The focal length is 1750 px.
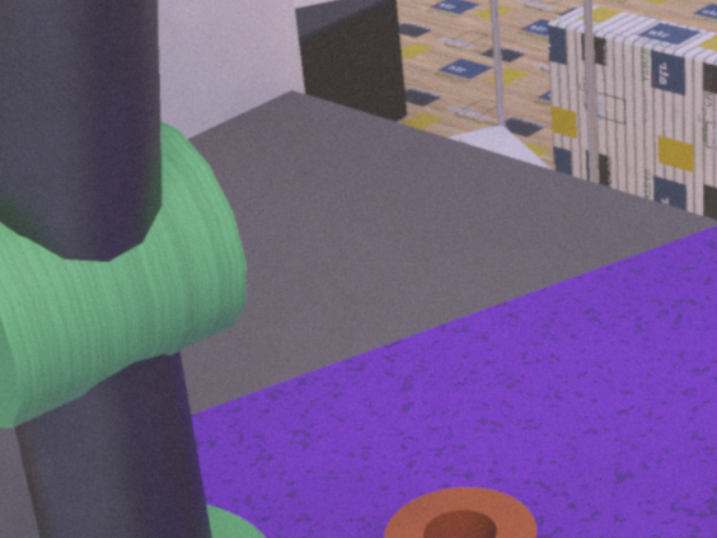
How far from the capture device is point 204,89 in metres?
1.20

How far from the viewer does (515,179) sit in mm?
1096

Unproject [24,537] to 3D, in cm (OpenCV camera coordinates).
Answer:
(-15.4, 12.4, 81.8)

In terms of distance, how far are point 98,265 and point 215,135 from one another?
59.3cm

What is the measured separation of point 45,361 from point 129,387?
0.153 feet

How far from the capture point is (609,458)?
2.704 ft

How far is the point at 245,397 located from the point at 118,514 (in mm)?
238

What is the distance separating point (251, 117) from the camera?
4.008 ft

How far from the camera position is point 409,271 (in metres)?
1.00

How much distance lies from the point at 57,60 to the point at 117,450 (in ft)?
0.54

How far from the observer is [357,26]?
2.70 m

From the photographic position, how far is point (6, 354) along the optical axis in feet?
1.98

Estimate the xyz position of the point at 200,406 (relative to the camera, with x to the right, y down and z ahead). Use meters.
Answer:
(-0.081, 0.070, 0.902)

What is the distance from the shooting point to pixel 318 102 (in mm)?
1234

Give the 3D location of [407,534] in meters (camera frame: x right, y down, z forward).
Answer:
(0.021, 0.115, 0.758)

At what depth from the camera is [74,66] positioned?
56.2cm
